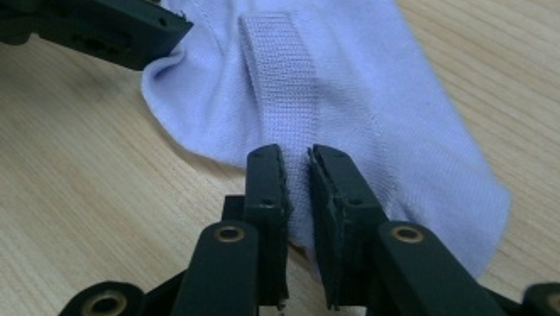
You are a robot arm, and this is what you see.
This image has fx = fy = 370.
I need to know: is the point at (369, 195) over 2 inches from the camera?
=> yes
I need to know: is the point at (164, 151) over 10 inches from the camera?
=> no
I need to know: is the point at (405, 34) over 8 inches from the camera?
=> no
